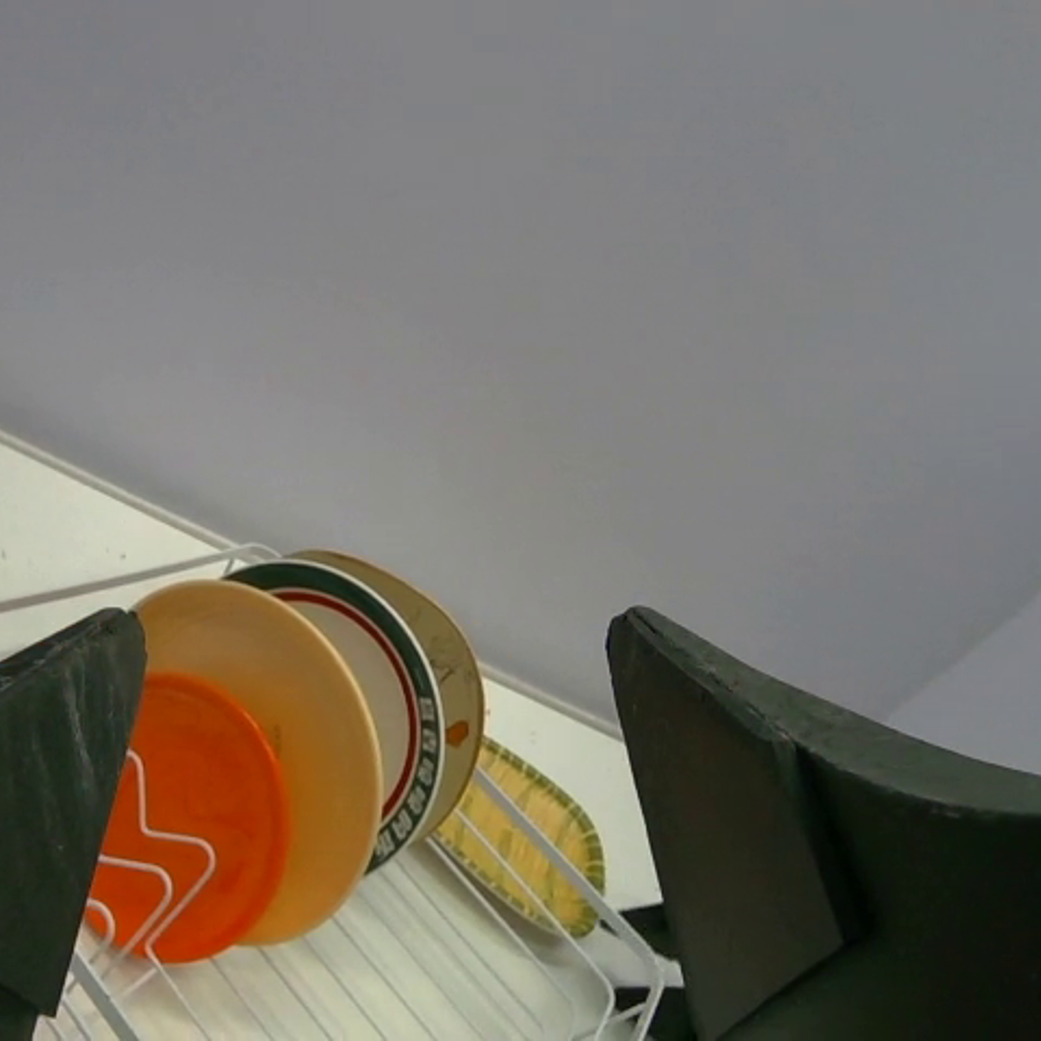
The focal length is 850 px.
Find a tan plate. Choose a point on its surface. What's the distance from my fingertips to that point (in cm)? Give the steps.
Where the fingertips would meet: at (376, 625), depth ≈ 14.9 cm
Tan plate: at (226, 634), depth ≈ 43.9 cm
Ahead = object depth − fingertip depth = 43.9 − 14.9 = 29.0 cm
Right of the fingertips ≈ -8.9 cm
Down from the fingertips ≈ 3.6 cm
Distance = √(ahead² + right² + down²) = √(29.0² + (-8.9)² + 3.6²) = 30.5 cm
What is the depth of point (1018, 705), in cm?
92.0
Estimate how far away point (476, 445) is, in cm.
80.6
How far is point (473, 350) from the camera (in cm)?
75.1
